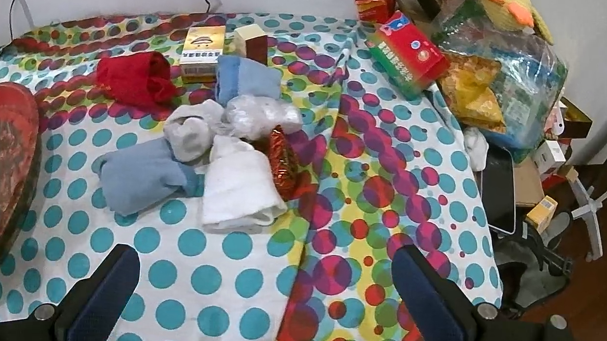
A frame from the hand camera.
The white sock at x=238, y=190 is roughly 5.8 cm across.
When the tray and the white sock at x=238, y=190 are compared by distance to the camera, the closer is the white sock.
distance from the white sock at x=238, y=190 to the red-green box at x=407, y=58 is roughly 27.3 cm
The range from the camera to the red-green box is 33.5 cm.
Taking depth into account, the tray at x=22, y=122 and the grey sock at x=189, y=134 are 26.9 cm apart.
